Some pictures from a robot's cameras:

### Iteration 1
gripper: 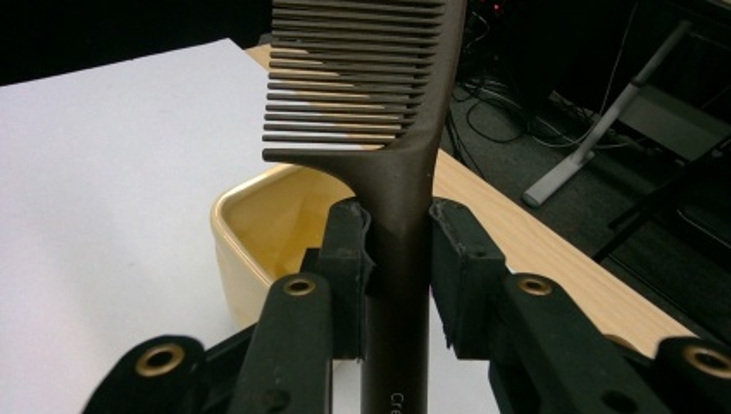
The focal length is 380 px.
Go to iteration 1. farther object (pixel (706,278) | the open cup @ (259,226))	pixel (706,278)

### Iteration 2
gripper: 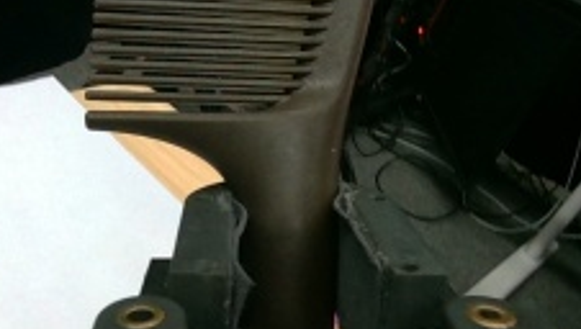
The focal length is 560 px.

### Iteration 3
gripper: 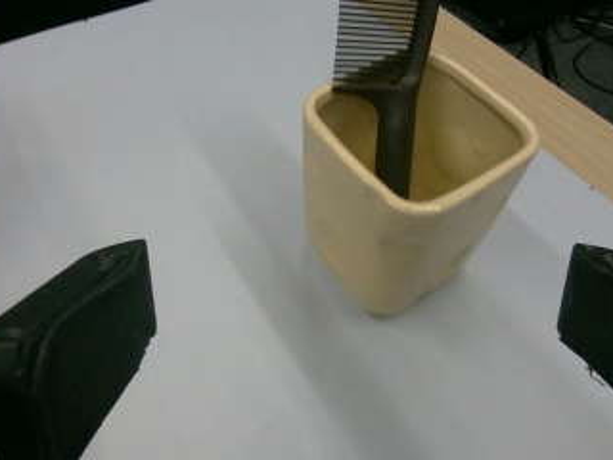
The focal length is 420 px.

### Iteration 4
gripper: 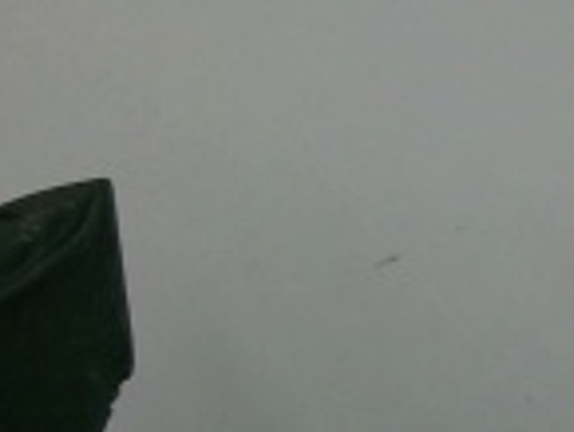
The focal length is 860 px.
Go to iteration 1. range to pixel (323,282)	7.1 cm
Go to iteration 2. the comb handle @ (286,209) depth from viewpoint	9.5 cm
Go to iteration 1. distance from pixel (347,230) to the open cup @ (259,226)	14.3 cm
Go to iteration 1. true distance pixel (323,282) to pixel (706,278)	164.5 cm
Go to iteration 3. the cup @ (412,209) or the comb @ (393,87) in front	the cup
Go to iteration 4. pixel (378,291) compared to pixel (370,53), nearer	pixel (378,291)
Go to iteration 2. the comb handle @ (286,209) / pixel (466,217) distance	169.9 cm
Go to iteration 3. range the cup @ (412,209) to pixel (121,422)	18.2 cm
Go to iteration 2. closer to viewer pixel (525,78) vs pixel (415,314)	pixel (415,314)
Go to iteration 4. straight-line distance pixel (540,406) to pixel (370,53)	10.3 cm
